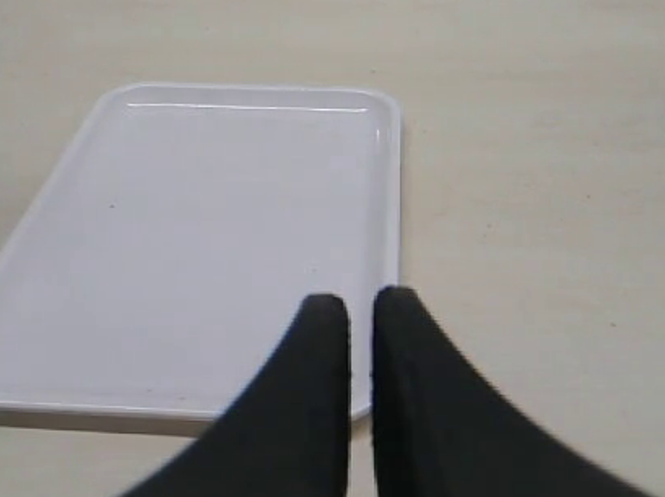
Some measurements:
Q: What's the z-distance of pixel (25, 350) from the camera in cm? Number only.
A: 37.8
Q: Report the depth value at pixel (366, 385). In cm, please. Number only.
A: 36.5
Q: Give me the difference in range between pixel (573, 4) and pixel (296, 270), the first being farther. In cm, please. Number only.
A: 25.2
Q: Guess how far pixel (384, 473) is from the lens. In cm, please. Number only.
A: 10.6
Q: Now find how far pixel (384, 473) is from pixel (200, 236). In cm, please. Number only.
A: 34.4
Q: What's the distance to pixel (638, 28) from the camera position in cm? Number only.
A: 63.3
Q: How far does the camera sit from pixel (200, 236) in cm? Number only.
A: 43.8
